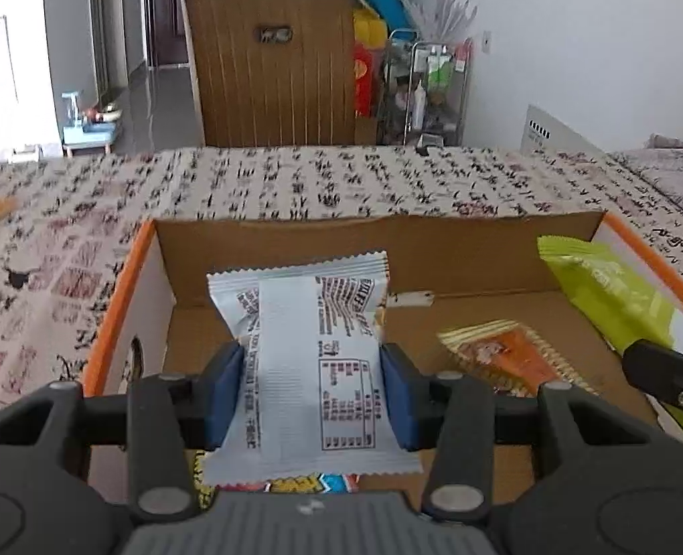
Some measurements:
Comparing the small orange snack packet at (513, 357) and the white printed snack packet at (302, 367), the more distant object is the small orange snack packet.
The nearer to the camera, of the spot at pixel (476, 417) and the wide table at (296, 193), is the spot at pixel (476, 417).
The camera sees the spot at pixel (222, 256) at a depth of 31.2 centimeters.
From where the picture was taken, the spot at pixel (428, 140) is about 203.2 centimeters away.
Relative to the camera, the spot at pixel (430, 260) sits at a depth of 33.5 centimeters.
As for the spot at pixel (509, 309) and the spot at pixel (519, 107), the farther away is the spot at pixel (519, 107).
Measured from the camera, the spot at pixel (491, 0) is 159.5 centimeters away.
